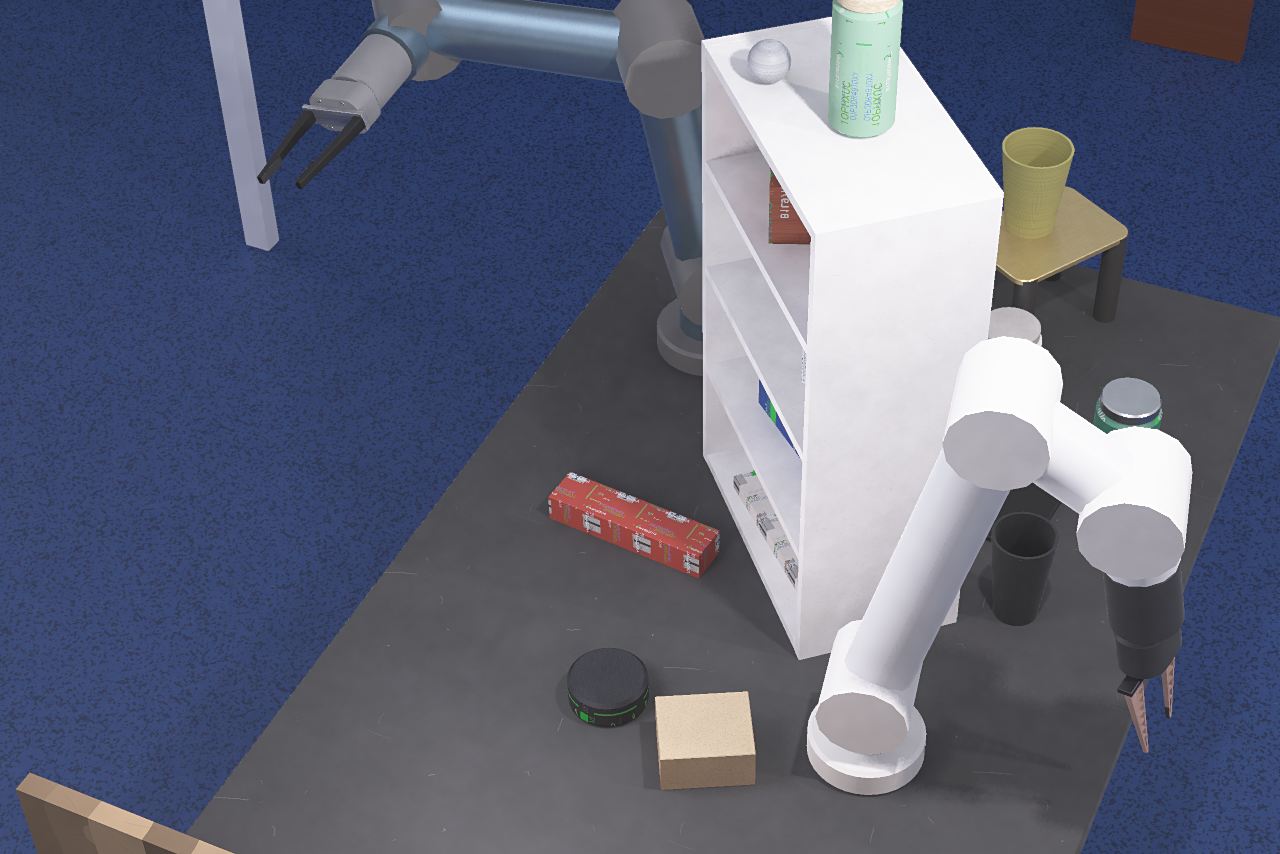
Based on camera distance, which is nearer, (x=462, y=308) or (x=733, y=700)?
(x=733, y=700)

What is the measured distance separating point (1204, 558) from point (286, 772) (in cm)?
181.2

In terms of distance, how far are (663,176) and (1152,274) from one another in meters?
1.81

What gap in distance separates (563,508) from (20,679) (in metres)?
1.30

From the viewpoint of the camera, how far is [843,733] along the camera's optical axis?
217.5 cm

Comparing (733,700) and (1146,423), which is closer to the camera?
(733,700)

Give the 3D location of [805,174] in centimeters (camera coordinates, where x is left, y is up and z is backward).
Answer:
(-15.3, 23.3, -203.8)

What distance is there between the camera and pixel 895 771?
7.218 feet

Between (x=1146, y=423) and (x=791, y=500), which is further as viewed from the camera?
(x=1146, y=423)

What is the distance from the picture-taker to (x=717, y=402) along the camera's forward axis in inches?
99.48

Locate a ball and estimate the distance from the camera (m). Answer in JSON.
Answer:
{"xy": [769, 61], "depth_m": 2.119}

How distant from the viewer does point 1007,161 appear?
8.563ft

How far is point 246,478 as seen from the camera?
3732 millimetres

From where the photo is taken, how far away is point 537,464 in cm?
258.8

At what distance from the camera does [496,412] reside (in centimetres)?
384.1

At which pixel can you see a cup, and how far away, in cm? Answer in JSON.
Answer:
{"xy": [1021, 565], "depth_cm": 230.7}

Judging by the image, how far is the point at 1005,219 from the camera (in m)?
2.68

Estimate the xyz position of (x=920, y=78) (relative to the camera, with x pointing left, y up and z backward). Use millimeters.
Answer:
(-273, 340, -2151)

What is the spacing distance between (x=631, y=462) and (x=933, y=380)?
1.791ft
